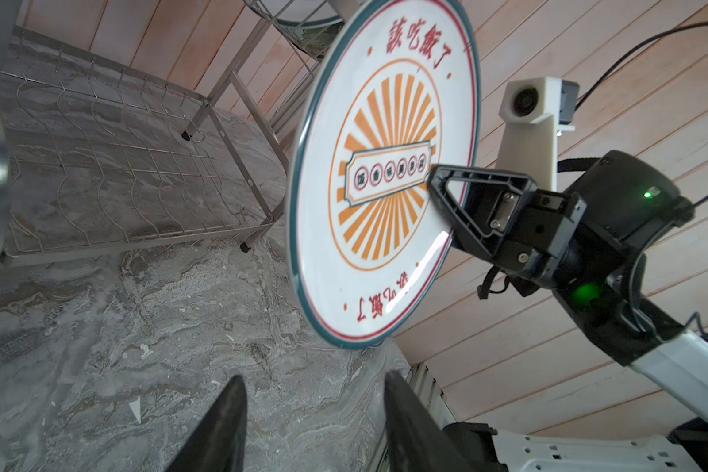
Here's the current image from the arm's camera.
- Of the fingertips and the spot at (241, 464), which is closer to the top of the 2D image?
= the fingertips
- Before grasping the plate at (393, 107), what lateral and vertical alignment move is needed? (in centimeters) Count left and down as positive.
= -4.0, -6.5
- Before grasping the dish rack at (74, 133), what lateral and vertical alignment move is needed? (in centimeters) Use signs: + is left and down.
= 30.2, -0.6
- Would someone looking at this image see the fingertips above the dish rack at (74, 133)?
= no
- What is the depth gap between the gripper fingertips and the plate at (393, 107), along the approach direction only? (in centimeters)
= 9.9
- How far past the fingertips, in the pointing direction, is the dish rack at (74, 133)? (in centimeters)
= 31.3
